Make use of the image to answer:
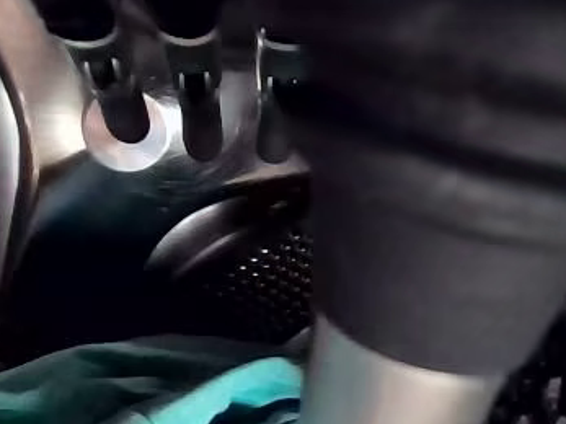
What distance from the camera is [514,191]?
6.2cm

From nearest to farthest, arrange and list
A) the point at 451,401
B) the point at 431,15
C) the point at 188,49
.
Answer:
the point at 431,15 → the point at 451,401 → the point at 188,49

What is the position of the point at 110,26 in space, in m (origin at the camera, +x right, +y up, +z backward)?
(-0.046, 0.049, -0.132)

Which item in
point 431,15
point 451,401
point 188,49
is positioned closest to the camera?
point 431,15

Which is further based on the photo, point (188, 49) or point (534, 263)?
point (188, 49)

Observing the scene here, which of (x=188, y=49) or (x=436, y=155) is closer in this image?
(x=436, y=155)

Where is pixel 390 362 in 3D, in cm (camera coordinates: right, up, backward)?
(1.7, -2.4, -7.8)

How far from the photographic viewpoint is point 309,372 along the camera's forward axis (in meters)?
0.09

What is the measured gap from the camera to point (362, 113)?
0.07 m

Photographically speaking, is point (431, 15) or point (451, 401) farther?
point (451, 401)

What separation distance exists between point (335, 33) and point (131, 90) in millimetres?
130

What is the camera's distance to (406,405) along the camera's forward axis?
0.08m

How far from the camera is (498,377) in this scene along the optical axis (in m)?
0.08

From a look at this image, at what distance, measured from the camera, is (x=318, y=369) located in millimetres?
88

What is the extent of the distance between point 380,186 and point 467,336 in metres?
0.03

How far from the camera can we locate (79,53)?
0.468 feet

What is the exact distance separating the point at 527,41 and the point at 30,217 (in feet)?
1.34

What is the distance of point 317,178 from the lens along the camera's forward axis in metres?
0.07

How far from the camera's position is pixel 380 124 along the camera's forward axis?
6.3 centimetres

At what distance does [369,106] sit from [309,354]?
4.8 centimetres

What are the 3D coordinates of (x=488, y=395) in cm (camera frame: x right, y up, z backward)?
(3.4, -3.1, -8.3)

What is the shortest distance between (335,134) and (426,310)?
2.9cm
